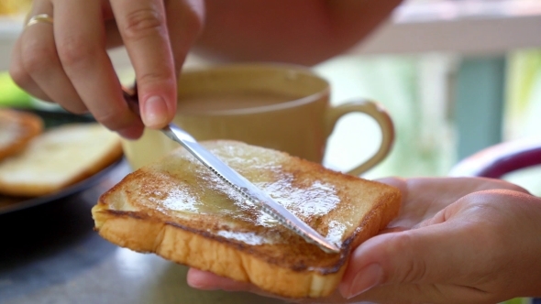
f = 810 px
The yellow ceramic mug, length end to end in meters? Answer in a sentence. That's around 0.141 m.
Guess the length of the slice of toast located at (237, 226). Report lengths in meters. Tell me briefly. 0.115 m end to end.
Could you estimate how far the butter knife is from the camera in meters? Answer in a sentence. Its depth is about 0.325 m.
